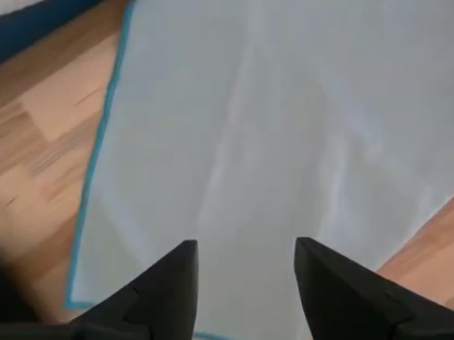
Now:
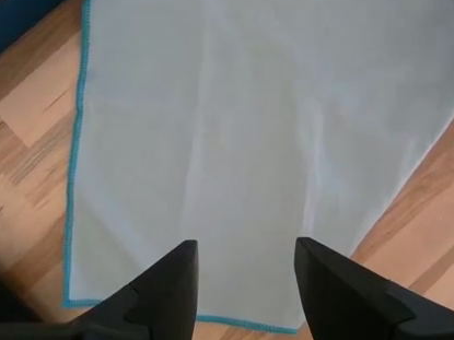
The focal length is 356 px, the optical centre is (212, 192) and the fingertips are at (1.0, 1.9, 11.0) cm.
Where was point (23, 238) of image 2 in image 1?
[33, 232]
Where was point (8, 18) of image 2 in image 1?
[49, 12]
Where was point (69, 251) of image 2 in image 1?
[76, 251]
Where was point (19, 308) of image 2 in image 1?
[20, 304]
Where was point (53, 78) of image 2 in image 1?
[85, 74]
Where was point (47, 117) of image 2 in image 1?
[74, 114]
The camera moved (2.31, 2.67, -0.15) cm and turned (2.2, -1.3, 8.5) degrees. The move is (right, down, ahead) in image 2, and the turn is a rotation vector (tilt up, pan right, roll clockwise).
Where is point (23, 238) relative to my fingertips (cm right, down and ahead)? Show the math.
Match in image 1: (33, 232)
Lens distortion: small
Without the rotation = (33, 232) rotated by (-2.2, 1.3, -8.5) degrees = (51, 271)
Shift in y = 271 − 238 = 33 px
Pixels from centre = 271 − 192 = 79 px
Depth = (focal length × move down − pixels from centre × move ahead) ÷ shift = (356 × 2.67 − 79 × (-0.15)) ÷ 33 = (950.52 − (-11.85)) ÷ 33 = 962.37 ÷ 33 = 29.2 cm
Right of the camera = (x − centre x) × depth ÷ focal length = (23 − 212) × 29.2 ÷ 356 = -15.5 cm
Down from the camera = (y − centre y) × depth ÷ focal length = (238 − 192) × 29.2 ÷ 356 = 3.8 cm
From the fingertips = (right, down, depth) − fingertips = (-15.5, 3.8, 29.2) − (1.0, 1.9, 11.0) = (-16.5, 1.9, 18.2) cm
Between the fingers? no
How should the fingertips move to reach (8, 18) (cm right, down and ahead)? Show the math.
Match in image 1: (49, 12)
Lens distortion: small
Without the rotation = (49, 12) rotated by (-2.2, 1.3, -8.5) degrees = (38, 55)
Shift in y = 55 − 18 = 37 px
Pixels from centre = 55 − 192 = -137 px
Depth = (focal length × move down − pixels from centre × move ahead) ÷ shift = (356 × 2.67 − (-137) × (-0.15)) ÷ 37 = (950.52 − 20.55) ÷ 37 = 929.97 ÷ 37 = 25.1 cm
Right of the camera ≈ -14.6 cm
Down from the camera ≈ -12.5 cm
From the fingertips = (right, down, depth) − fingertips = (-14.6, -12.5, 25.1) − (1.0, 1.9, 11.0) = (-15.6, -14.4, 14.1) cm
Between the fingers? no
